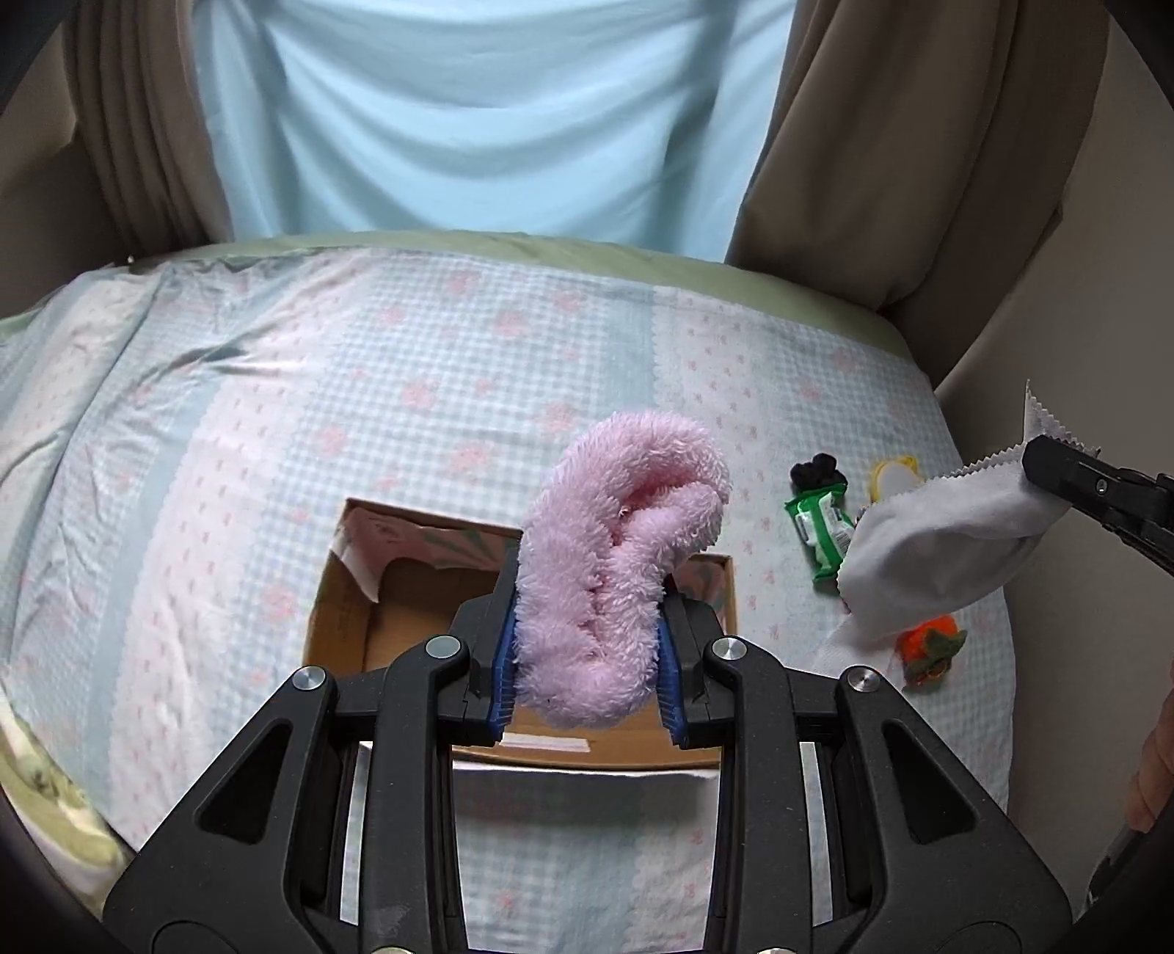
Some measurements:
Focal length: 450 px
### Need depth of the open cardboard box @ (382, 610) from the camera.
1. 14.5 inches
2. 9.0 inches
1. 14.5 inches

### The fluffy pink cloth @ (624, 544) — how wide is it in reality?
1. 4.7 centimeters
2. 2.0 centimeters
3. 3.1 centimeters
3. 3.1 centimeters

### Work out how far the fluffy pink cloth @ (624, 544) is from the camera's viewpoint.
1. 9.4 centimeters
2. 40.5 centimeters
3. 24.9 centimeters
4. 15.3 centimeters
1. 9.4 centimeters

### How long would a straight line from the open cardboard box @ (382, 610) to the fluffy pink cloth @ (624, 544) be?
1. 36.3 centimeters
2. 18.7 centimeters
1. 36.3 centimeters

